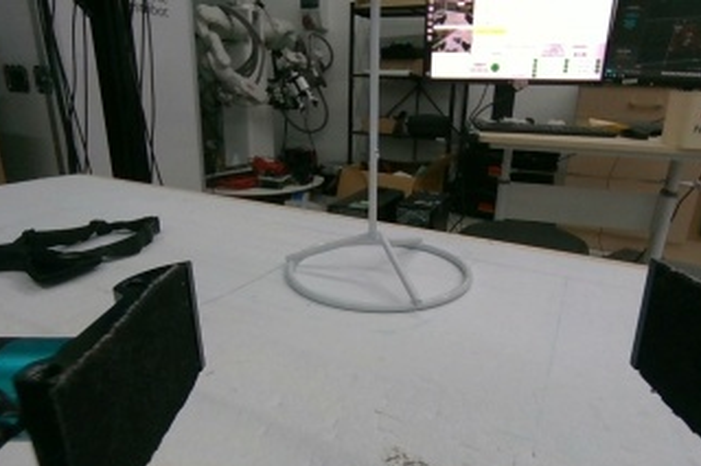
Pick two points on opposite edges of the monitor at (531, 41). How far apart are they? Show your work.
Physical span ≈ 59.4 cm
Opposite edges: (426, 41), (605, 41)
Span in pixels = 605 - 426 = 179 px
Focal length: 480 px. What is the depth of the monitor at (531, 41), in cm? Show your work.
Distance = focal length · physical span / span in pixels = 480 · 59.4 / 179 = 159.3 cm
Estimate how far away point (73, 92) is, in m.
1.32
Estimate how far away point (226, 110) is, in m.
3.11
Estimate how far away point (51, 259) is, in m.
0.33
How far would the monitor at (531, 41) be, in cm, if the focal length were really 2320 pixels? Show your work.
Distance = focal length · physical span / span in pixels = 2320 · 59.4 / 179 = 769.9 cm
